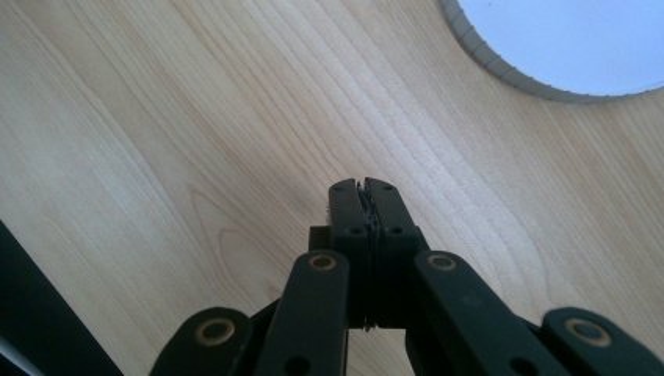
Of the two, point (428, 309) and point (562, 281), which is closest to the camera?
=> Point (428, 309).
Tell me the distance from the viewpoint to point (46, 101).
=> Approx. 19.3 centimeters.
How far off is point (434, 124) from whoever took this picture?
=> Approx. 18.9 centimeters.
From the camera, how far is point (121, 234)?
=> Approx. 19.4 centimeters.
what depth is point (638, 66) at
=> Approx. 17.5 centimeters.
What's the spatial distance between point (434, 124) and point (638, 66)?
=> Approx. 10.6 centimeters.
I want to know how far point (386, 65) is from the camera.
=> Approx. 18.8 centimeters.
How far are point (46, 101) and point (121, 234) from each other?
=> Approx. 8.7 centimeters.
